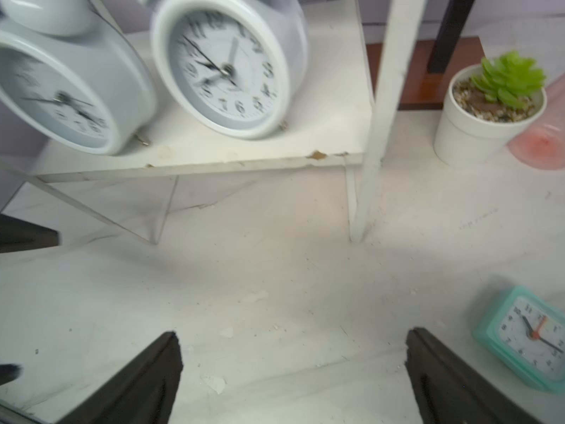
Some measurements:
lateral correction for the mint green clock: 21.6cm right
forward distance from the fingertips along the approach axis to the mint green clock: 8.0cm
